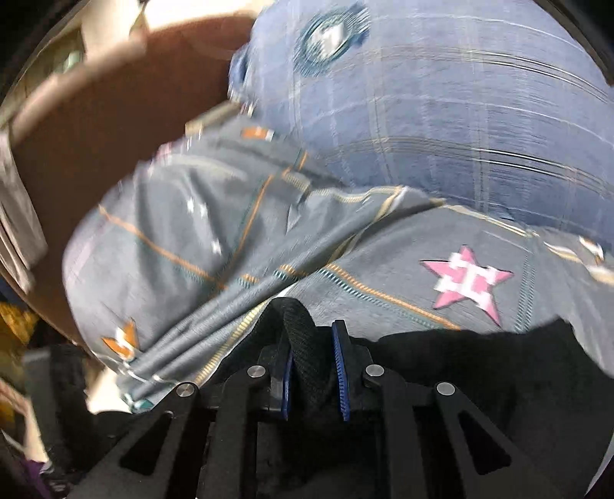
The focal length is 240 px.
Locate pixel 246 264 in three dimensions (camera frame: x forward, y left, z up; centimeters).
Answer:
(31.1, 8.9, 0.0)

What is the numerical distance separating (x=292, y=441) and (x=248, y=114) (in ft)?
1.835

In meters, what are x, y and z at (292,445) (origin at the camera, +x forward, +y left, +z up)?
(0.085, 0.009, -0.083)

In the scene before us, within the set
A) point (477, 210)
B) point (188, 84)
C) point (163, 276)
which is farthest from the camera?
point (188, 84)

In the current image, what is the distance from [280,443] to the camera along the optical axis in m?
0.086

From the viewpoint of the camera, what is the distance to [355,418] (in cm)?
6.5

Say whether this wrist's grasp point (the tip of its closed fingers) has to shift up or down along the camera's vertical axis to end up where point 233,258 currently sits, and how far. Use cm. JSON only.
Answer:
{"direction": "up", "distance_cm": 4.4}

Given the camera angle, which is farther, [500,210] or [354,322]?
[500,210]

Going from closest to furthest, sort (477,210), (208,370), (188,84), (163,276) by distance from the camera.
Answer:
(208,370)
(163,276)
(477,210)
(188,84)

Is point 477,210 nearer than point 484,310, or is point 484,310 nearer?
point 484,310

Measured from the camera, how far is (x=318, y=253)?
0.249 metres

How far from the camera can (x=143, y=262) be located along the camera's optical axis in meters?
0.239

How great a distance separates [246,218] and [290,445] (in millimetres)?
296

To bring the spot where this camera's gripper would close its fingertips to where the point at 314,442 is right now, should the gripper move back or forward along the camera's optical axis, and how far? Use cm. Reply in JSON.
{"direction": "back", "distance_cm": 4.4}

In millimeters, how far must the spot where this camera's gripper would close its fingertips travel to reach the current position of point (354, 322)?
85

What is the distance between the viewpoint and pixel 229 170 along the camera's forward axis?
1.075ft

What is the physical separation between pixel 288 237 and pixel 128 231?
232 mm

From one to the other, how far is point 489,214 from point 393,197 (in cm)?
16.7

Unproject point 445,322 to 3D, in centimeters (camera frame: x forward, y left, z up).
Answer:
(17.9, -11.6, -5.0)

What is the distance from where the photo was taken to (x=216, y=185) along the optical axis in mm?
314

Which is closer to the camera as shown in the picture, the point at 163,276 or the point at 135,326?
the point at 135,326

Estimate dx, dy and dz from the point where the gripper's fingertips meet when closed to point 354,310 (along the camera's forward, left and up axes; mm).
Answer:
(84, -38, -6)

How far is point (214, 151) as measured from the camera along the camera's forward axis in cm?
34.8

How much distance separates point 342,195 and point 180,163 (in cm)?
27.8

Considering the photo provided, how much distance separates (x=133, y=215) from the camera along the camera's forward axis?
26.1cm

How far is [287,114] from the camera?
383 millimetres
